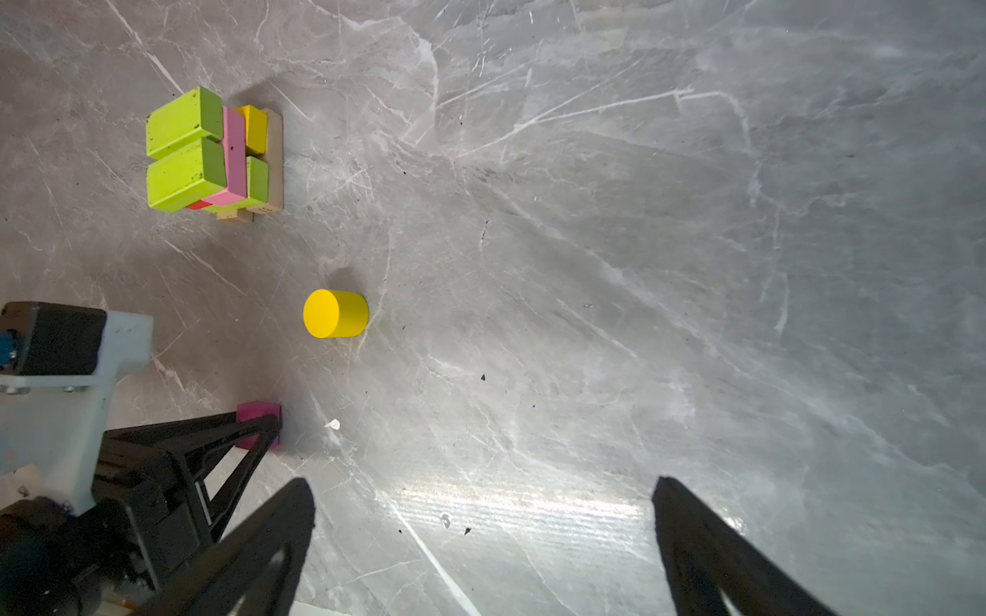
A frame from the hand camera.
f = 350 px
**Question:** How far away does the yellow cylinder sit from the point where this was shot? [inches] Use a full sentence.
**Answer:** Relative to the camera, the yellow cylinder sits at a depth of 8.7 inches.

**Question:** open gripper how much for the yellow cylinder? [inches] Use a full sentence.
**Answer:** A grasp on the yellow cylinder requires a jaw opening of about 1.1 inches.

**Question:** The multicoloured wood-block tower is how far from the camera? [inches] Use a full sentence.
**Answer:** The multicoloured wood-block tower lies at roughly 9.4 inches from the camera.

